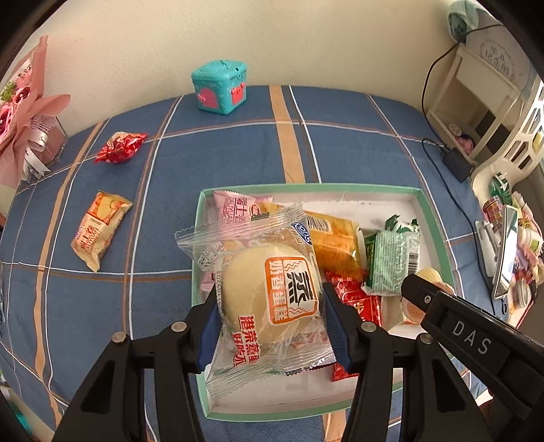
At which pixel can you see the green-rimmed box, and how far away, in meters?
(429, 217), 0.221 meters

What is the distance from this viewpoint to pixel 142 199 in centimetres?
23.8

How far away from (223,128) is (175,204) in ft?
0.49

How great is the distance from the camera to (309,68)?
0.36m

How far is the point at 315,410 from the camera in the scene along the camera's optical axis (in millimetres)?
133

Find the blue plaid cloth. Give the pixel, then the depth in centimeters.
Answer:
(221, 163), 26.2 centimeters

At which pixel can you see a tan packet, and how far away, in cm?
[99,229], 18.7 cm

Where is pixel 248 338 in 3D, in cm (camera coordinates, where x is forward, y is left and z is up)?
(8.1, 1.0, -4.5)

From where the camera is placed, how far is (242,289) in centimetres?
8.6

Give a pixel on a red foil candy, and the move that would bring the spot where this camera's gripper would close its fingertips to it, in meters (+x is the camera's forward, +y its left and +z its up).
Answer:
(119, 147), offset (0.099, 0.225, 0.162)

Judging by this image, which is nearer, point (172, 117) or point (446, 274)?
point (446, 274)

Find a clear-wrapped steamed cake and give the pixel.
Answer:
(272, 289)

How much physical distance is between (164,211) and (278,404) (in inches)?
9.80

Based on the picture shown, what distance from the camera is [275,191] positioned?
0.737 feet

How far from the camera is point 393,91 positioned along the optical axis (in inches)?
15.37

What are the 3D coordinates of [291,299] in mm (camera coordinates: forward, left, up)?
(86, -9, -28)

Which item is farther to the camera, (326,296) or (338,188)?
(338,188)

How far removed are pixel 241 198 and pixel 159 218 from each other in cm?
10.9

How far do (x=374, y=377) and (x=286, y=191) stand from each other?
0.20 meters

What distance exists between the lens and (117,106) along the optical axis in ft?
1.13

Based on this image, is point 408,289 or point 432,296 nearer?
point 432,296

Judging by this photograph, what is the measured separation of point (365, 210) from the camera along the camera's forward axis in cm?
24.3
